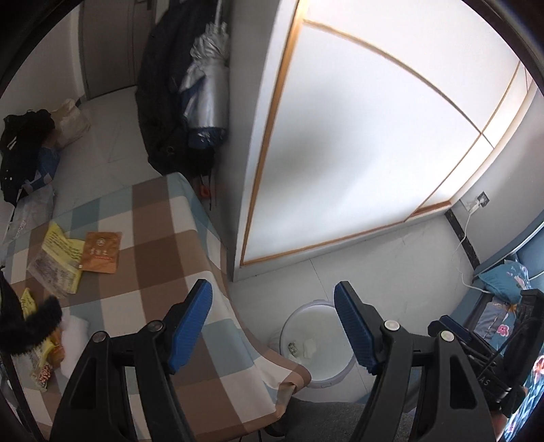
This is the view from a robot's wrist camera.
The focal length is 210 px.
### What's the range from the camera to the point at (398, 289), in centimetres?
77.1 cm

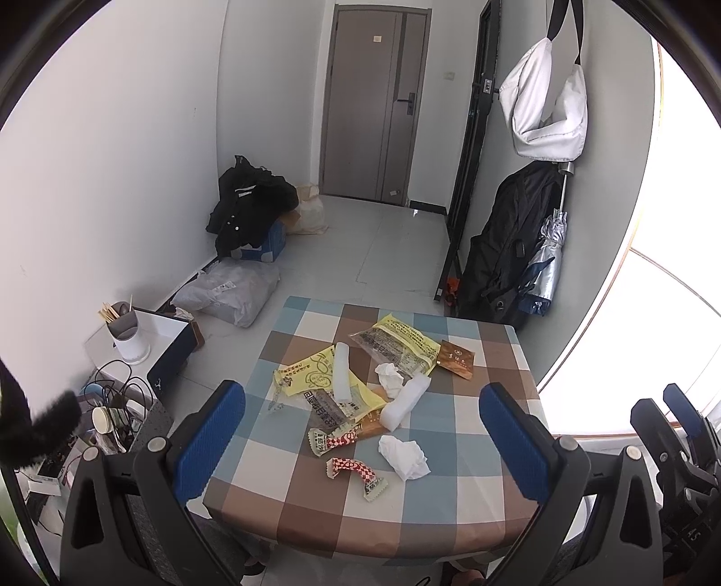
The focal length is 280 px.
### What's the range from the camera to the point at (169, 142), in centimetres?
74.4 cm

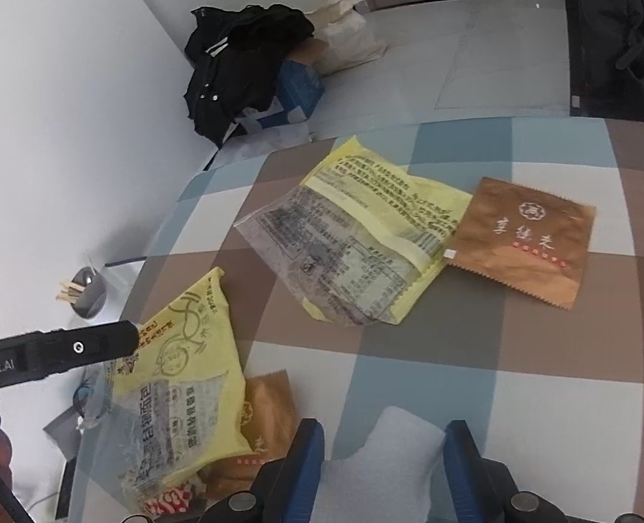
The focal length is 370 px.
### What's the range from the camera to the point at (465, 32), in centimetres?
132.5 cm

